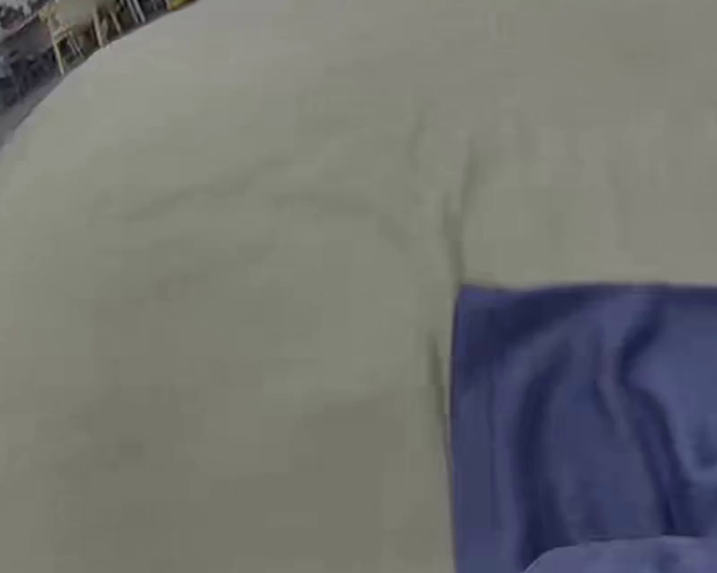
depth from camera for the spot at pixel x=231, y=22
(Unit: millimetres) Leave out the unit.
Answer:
781
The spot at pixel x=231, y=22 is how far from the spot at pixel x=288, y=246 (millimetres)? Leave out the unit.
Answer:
658
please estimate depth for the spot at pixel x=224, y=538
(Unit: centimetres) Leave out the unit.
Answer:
18.9
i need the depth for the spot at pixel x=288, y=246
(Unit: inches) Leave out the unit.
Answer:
11.6
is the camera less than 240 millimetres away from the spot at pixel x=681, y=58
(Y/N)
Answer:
N
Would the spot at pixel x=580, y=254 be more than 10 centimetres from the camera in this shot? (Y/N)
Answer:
Y
